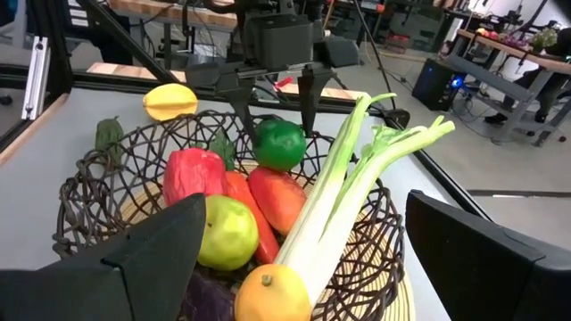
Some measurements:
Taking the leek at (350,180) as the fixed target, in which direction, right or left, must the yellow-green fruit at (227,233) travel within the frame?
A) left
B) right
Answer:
B) right
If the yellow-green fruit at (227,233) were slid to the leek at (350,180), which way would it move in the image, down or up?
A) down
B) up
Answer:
B) up
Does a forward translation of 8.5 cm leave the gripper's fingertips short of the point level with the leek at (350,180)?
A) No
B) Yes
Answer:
B) Yes
